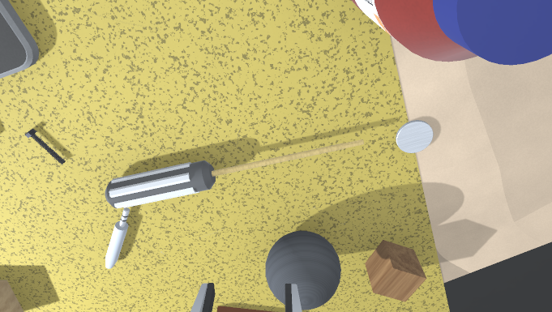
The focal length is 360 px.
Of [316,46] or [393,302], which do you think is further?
[393,302]

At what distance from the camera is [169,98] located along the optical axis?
0.598 feet

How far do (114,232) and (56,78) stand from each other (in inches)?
3.75

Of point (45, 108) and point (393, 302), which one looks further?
point (393, 302)

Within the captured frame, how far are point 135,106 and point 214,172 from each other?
5.2 centimetres

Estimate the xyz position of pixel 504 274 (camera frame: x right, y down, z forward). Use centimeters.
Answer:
(73.8, 38.2, 118.0)

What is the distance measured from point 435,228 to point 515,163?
60 millimetres

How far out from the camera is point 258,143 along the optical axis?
7.72 inches

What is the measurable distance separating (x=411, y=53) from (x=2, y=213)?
249 millimetres

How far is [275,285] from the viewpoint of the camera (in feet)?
0.658

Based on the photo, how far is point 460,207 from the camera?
0.220 metres

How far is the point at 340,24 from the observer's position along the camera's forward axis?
0.164m

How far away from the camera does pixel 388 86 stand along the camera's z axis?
0.589 ft

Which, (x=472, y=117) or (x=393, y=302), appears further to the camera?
(x=393, y=302)

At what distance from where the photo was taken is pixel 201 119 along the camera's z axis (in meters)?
0.189

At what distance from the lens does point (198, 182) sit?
189 millimetres

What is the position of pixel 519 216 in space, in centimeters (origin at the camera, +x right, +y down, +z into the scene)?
(15.0, 3.7, 22.4)

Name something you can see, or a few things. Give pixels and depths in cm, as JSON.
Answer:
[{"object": "cube", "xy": [395, 271], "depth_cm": 21.4}, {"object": "coin", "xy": [414, 136], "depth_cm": 19.2}, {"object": "screwdriver", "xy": [187, 178], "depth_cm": 18.8}, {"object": "ball", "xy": [304, 268], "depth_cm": 19.4}, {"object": "bolt", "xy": [44, 145], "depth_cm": 19.3}, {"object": "bottle", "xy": [481, 2], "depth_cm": 7.2}]
